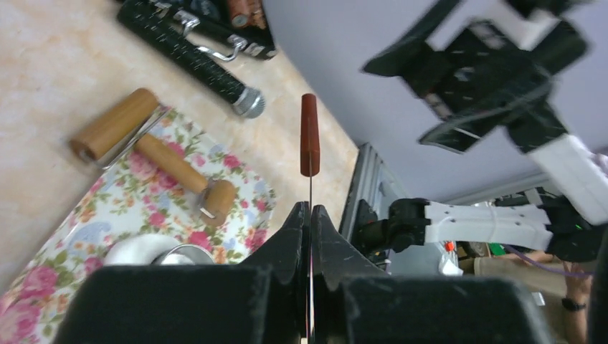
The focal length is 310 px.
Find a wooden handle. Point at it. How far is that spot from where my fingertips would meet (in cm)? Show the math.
Where the fingertips would meet: at (309, 212), depth ≈ 14.9 cm
Wooden handle: at (150, 146), depth ≈ 34.6 cm
Ahead = object depth - fingertip depth = 34.6 - 14.9 = 19.7 cm
Right of the fingertips ≈ -17.8 cm
Down from the fingertips ≈ -4.8 cm
Total distance = sqrt(ahead^2 + right^2 + down^2) = sqrt(19.7^2 + (-17.8)^2 + (-4.8)^2) = 27.0 cm
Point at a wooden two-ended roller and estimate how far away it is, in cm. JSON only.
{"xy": [100, 136], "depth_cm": 30.8}
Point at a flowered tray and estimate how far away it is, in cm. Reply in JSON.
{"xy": [135, 202], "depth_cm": 33.9}
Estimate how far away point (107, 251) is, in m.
0.30
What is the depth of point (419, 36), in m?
0.32
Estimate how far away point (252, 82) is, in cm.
57.7
